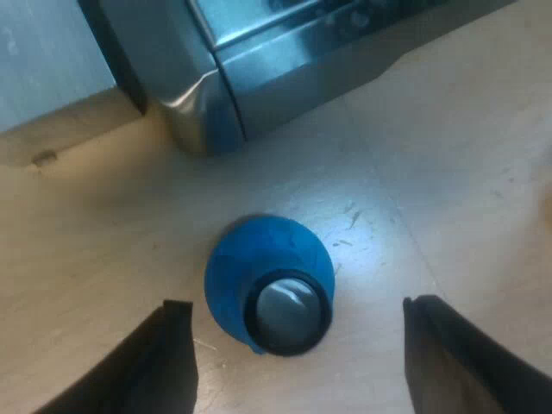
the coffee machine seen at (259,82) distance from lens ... 0.159 m
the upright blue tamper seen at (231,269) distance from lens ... 0.193 m
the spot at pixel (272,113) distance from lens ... 0.183 m
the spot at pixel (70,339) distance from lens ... 0.203 m
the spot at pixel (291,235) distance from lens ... 0.200 m
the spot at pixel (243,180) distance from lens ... 0.211 m
